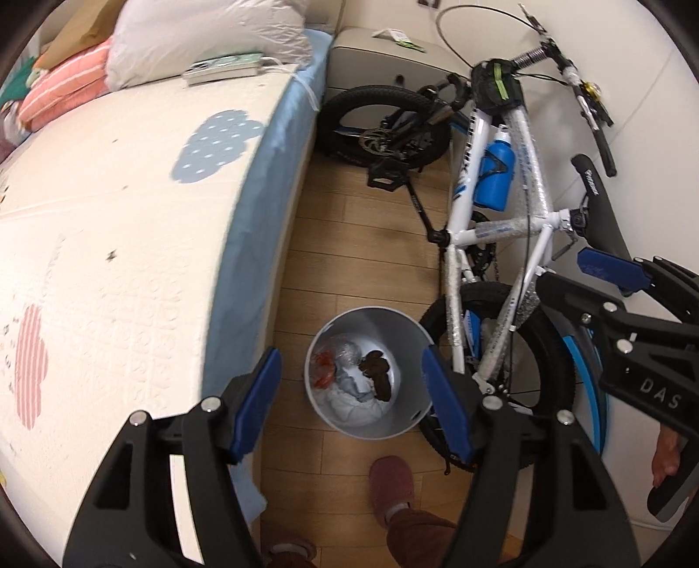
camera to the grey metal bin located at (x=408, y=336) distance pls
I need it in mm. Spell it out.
Four hundred ninety-seven millimetres.

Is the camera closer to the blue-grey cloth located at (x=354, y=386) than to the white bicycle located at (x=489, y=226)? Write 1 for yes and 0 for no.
0

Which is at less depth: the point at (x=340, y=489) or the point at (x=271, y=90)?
The point at (x=271, y=90).

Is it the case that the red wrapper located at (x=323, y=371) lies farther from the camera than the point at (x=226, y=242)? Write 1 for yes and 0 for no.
1

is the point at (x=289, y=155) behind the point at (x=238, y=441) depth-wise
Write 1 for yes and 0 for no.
1

